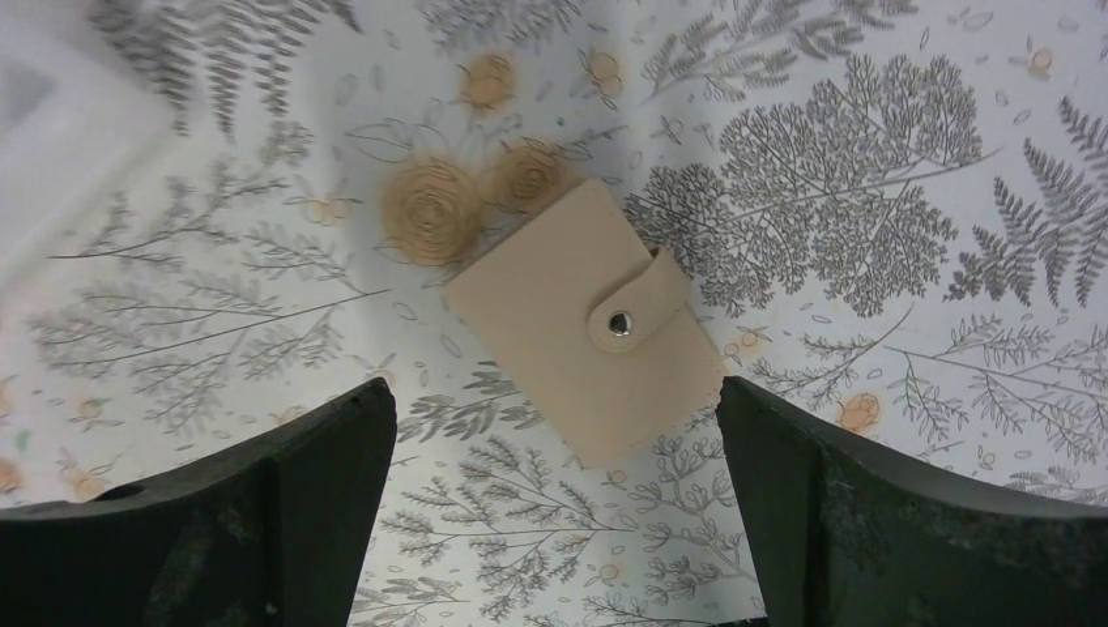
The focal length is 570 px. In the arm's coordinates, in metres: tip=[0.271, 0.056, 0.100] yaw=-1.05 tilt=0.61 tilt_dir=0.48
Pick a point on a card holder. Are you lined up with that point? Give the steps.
Card holder: at (567, 299)
Where the gripper would land if lowered straight down: (553, 310)
Gap right in the picture ≈ 0.005 m
Gap up in the picture ≈ 0.005 m
Picture right, in the arm's axes = (cos(yaw), sin(yaw)) = (cos(-1.05), sin(-1.05)) = (0.498, -0.867)
Picture up, in the arm's axes = (-sin(yaw), cos(yaw)) = (0.867, 0.498)
Move = gap right × picture right + gap up × picture up = 0.005 × (0.498, -0.867) + 0.005 × (0.867, 0.498) = (0.007, -0.002) m
Goal = tip + move = (0.271, 0.056) + (0.007, -0.002) = (0.278, 0.054) m
Length of the move = √(0.007² + (-0.002)²) = 0.007 m
Lined up (within 0.02 m)? 0.007 < 0.02, so yes
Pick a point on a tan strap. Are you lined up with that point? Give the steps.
Tan strap: at (644, 303)
Where the gripper would land if lowered straight down: (553, 310)
Gap right in the picture ≈ 0.036 m
Gap up in the picture ≈ 0.005 m
Picture right, in the arm's axes = (cos(yaw), sin(yaw)) = (cos(-1.05), sin(-1.05)) = (0.498, -0.867)
Picture up, in the arm's axes = (-sin(yaw), cos(yaw)) = (0.867, 0.498)
Move = gap right × picture right + gap up × picture up = 0.036 × (0.498, -0.867) + 0.005 × (0.867, 0.498) = (0.022, -0.029) m
Goal = tip + move = (0.271, 0.056) + (0.022, -0.029) = (0.293, 0.027) m
Length of the move = √(0.022² + (-0.029)²) = 0.036 m
Lined up (within 0.02 m)? 0.036 ≥ 0.02, so no
